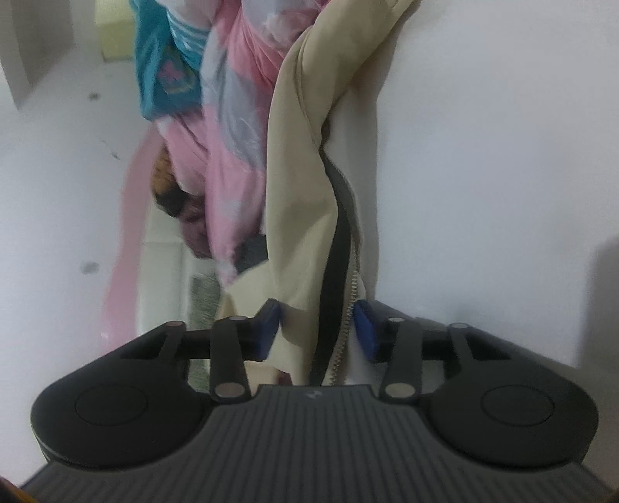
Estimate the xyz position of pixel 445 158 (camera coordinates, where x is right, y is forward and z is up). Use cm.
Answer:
(5.3, 10.6, 3.4)

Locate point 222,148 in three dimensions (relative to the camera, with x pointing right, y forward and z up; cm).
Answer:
(-17.7, 51.7, 18.0)

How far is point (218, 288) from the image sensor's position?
2.556 ft

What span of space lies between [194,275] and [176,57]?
0.748 metres

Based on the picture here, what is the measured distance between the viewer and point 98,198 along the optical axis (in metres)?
1.142

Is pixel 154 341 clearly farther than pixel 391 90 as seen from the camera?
No

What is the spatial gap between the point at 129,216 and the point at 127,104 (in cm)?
92.4

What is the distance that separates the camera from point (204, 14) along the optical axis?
0.392 meters

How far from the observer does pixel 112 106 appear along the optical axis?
4.562 feet

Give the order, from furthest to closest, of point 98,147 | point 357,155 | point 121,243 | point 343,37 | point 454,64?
point 98,147 > point 121,243 > point 357,155 > point 343,37 > point 454,64

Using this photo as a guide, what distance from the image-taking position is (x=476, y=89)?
8.7cm

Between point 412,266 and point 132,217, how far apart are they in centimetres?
131.3

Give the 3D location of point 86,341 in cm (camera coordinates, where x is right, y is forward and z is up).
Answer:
(-95.6, 87.3, -41.6)

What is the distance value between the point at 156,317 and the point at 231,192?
72.5 centimetres

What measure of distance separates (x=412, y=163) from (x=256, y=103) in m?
0.415

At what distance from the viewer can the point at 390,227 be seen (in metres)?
0.143

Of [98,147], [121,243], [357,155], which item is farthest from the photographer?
[98,147]

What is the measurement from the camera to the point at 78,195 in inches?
43.55

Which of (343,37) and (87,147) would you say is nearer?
(343,37)

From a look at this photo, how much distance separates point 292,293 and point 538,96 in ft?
0.451

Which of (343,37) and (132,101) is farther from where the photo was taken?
(132,101)

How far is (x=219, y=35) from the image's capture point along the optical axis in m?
0.437

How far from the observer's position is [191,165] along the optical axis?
77.9 cm
